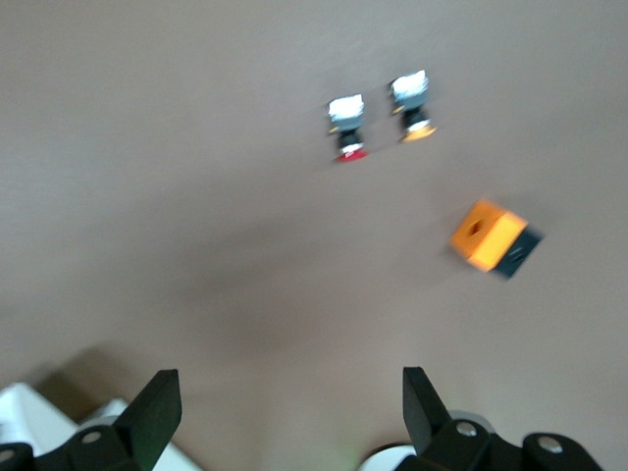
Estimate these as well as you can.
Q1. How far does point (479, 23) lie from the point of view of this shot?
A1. 45.9 centimetres

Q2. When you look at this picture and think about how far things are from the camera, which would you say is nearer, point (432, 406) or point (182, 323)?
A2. Point (432, 406)

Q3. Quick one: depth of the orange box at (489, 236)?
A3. 47.4 centimetres

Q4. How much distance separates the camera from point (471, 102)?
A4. 48.9 centimetres

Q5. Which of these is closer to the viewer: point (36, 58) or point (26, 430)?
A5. Point (36, 58)

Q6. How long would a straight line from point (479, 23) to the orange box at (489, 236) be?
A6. 26.2 centimetres

